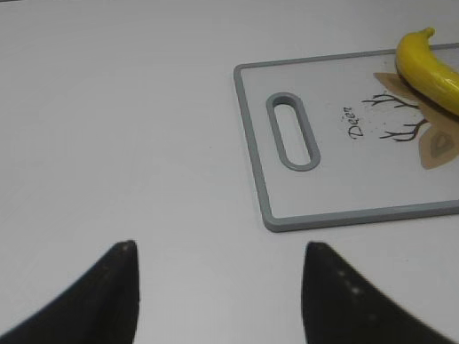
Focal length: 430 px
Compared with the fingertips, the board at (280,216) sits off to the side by 5.7 cm to the right.
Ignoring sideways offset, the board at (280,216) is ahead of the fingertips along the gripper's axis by 24.0 cm.
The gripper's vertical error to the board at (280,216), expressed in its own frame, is 10.9 cm down.
